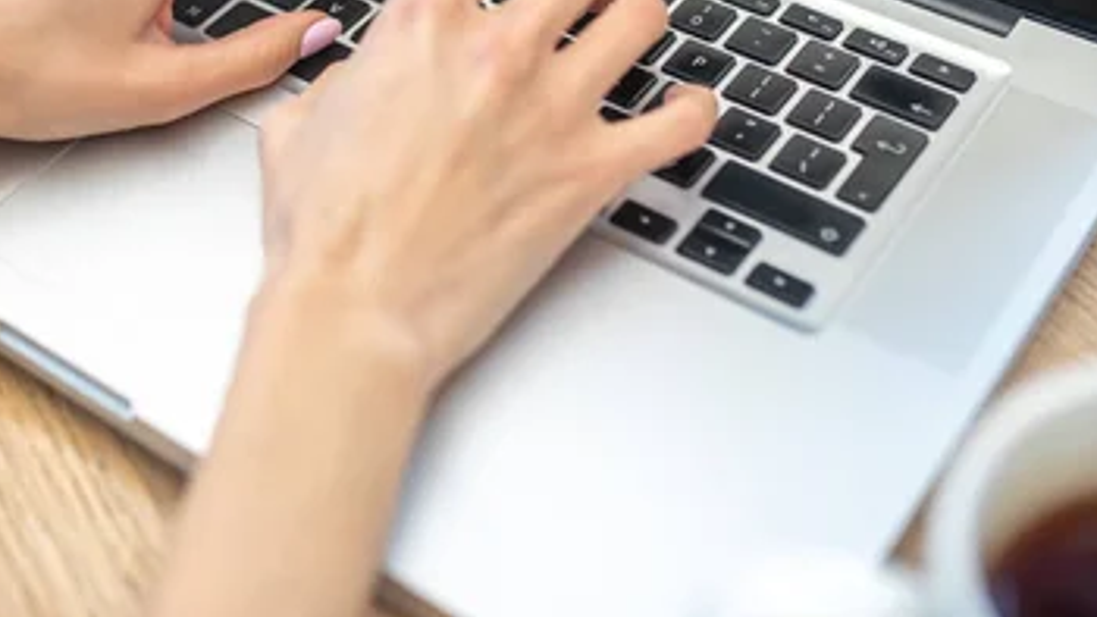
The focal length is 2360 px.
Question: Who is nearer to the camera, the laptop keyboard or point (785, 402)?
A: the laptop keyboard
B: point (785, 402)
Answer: B

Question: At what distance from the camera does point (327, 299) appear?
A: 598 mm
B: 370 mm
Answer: A

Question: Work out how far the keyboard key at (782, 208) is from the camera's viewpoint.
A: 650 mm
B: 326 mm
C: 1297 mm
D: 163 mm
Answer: A

